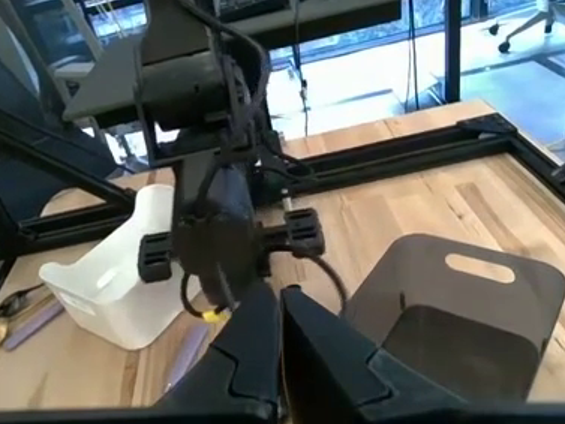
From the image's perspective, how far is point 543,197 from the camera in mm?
604

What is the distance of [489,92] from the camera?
288.5cm

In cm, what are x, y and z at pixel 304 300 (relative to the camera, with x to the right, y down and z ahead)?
(0.4, 1.7, 9.5)

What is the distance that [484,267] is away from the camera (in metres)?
0.45

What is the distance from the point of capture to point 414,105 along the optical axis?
282.6 centimetres

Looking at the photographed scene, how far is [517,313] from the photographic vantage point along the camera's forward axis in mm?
441

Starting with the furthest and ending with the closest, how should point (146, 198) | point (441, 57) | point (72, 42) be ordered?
point (441, 57) > point (72, 42) > point (146, 198)

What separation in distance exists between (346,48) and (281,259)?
128.61 inches

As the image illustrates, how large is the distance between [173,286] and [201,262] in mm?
167

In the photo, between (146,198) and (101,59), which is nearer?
(146,198)

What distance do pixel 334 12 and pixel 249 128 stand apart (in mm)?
694

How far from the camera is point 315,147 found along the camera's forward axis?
0.80m

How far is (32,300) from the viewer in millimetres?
599

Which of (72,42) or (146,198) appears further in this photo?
(72,42)

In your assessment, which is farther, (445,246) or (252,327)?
(445,246)

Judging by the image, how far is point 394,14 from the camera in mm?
1003

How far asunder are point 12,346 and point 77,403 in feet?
0.46

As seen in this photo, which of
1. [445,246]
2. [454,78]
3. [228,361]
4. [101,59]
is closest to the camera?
[228,361]

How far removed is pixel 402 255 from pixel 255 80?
0.21m

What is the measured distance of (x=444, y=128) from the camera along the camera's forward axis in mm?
746

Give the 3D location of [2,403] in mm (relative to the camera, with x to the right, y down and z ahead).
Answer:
(-292, 200, 475)

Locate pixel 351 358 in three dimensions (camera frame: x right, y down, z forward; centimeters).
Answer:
(1.0, 2.1, 7.1)

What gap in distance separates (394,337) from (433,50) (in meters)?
3.14
